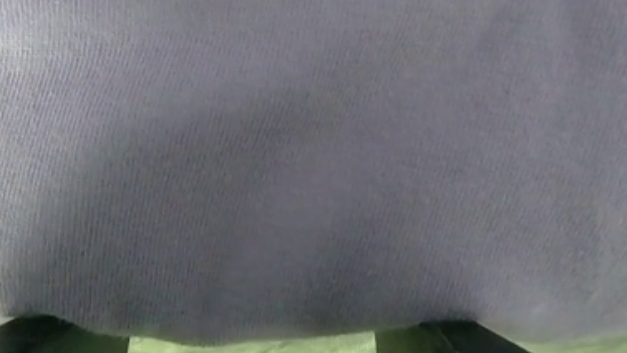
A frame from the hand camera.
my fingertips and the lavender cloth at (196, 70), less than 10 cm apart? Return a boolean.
True
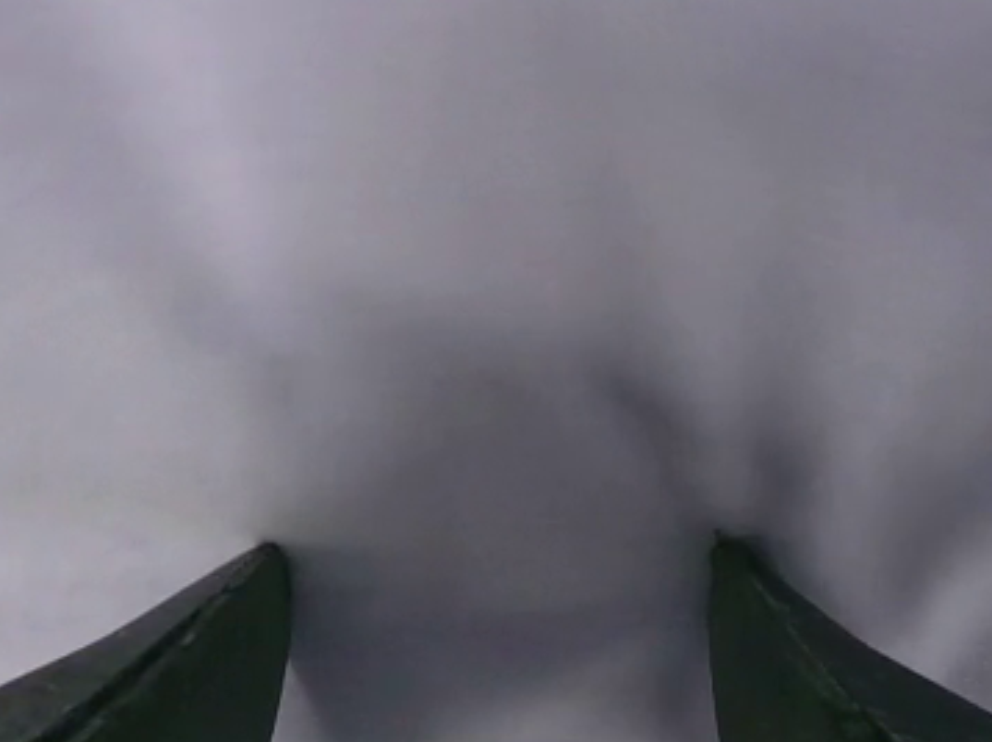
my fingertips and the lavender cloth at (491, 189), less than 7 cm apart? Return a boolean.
True
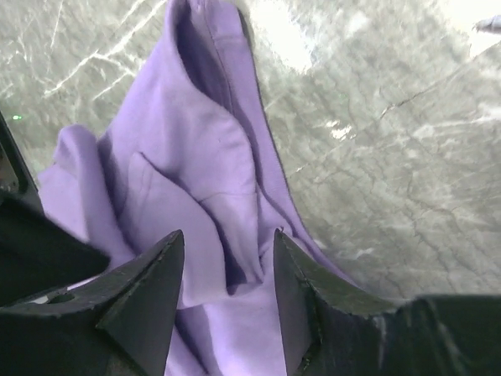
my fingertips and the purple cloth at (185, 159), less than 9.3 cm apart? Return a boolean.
True
